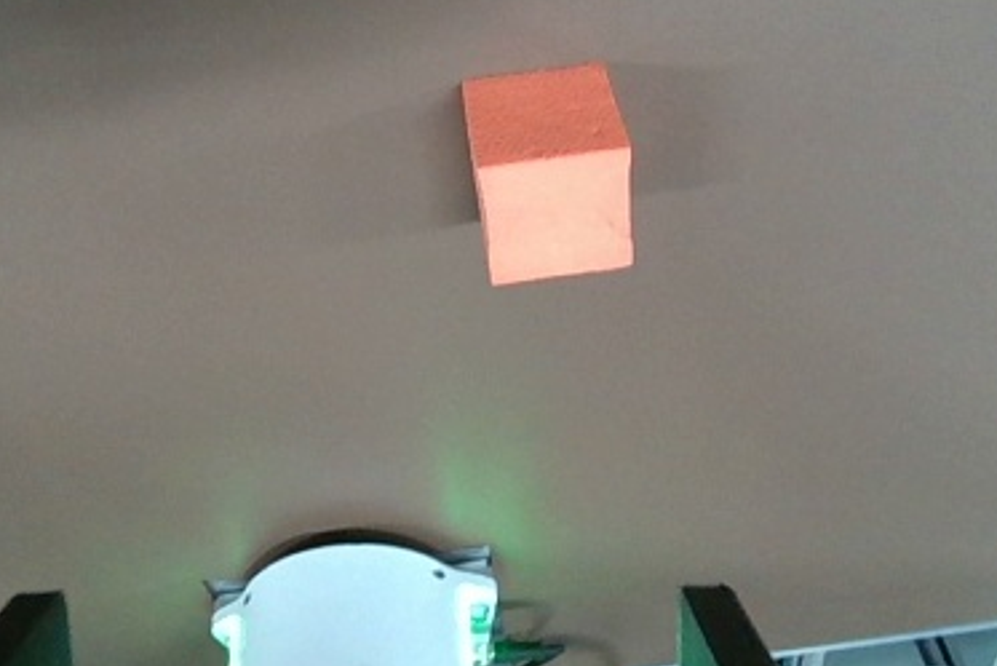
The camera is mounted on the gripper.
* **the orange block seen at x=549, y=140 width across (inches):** 2.3
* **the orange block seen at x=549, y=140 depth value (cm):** 40.1
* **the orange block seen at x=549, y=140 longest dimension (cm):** 8.4
